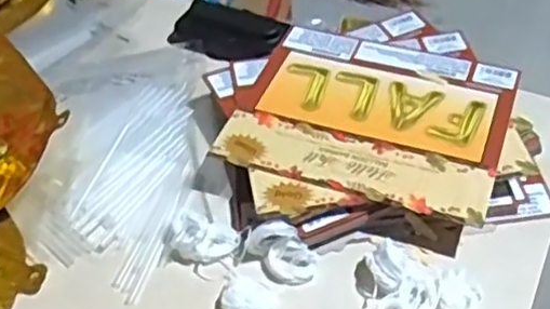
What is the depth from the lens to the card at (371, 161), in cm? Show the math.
Edges: (217, 135), (489, 201)
Real size across the line of sight ≈ 19.2 cm
Size in the image = √((489 - 217)² + (201 - 135)²) = 280 px
Focal length ≈ 710 px
Depth = focal length × real size / size in the image = 710 × 19.2 / 280 = 48.7 cm
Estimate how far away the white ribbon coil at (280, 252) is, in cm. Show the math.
Edges: (250, 228), (313, 277)
Real size across the line of sight ≈ 5.1 cm
Size in the image = √((313 - 250)² + (277 - 228)²) = 80 px
Depth = focal length × real size / size in the image = 710 × 5.1 / 80 = 45.3 cm
